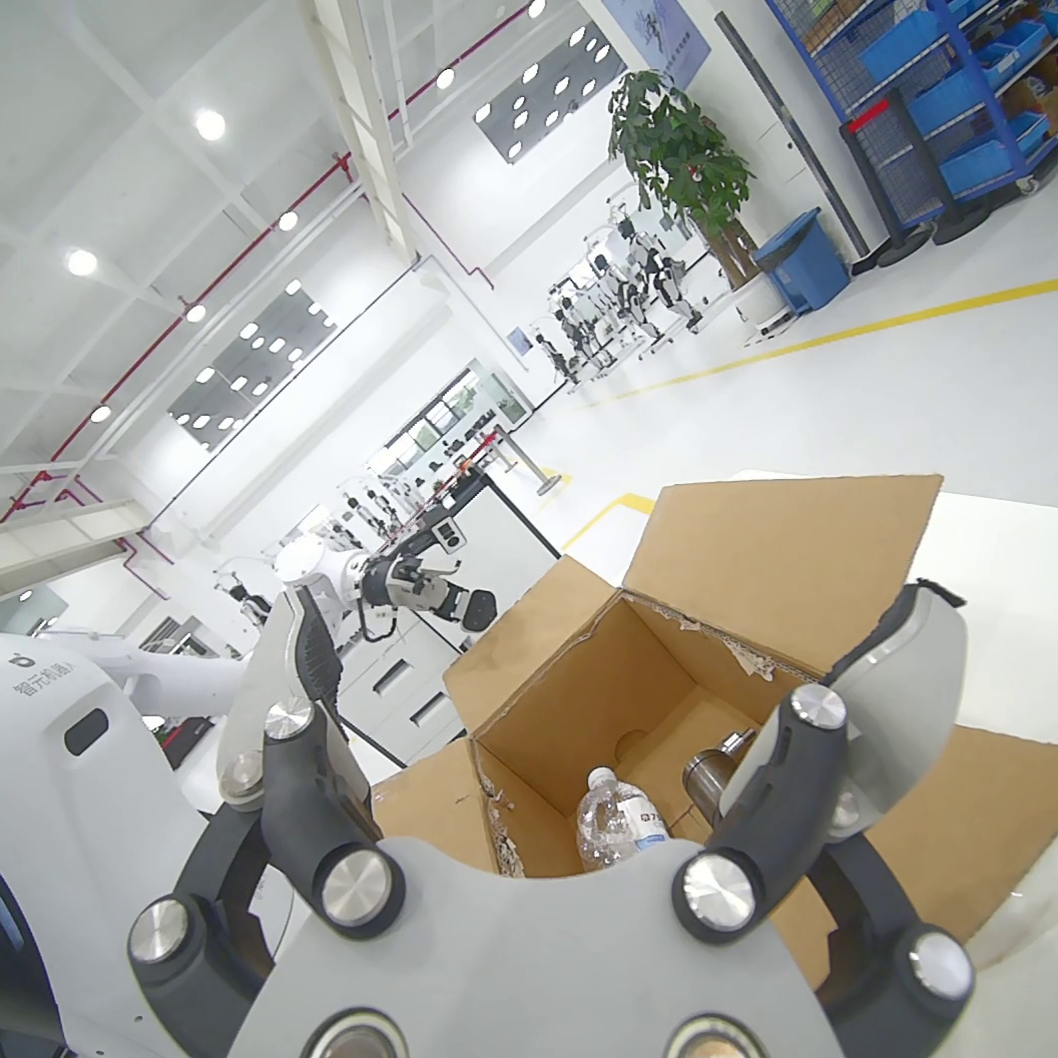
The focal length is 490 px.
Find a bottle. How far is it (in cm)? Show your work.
Position in the image: (617, 823)
Opposite edges: (577, 830), (647, 796)
Span in the image = √((647 − 577)² + (830 − 796)²) = 78 px
Real span ≈ 7.4 cm
Depth = focal length × real span ÷ span in the image = 490 × 7.4 ÷ 78 = 46.5 cm
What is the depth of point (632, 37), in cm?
257.2
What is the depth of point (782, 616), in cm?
31.2
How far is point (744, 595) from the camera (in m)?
0.35
